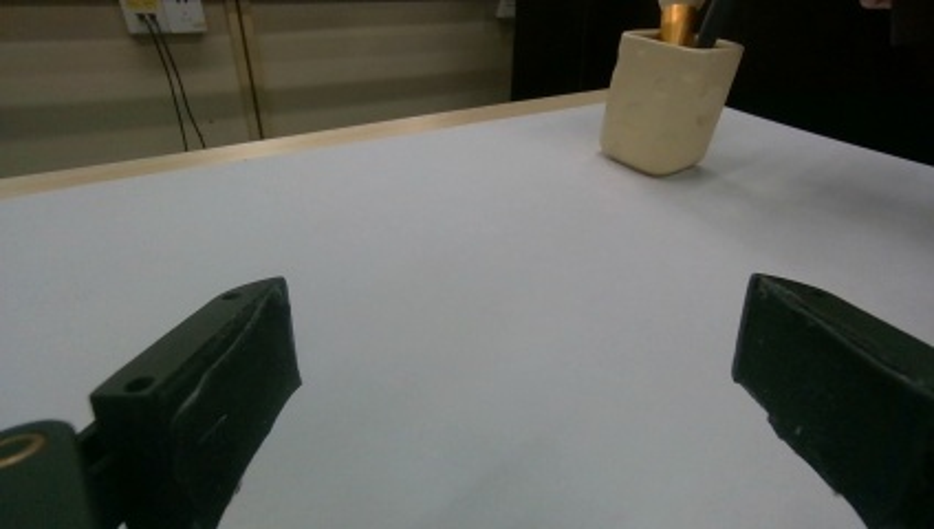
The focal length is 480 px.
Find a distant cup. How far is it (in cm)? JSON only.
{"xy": [666, 100], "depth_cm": 39.1}
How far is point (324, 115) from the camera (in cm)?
155.1
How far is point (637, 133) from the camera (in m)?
0.419
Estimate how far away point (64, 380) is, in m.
0.206
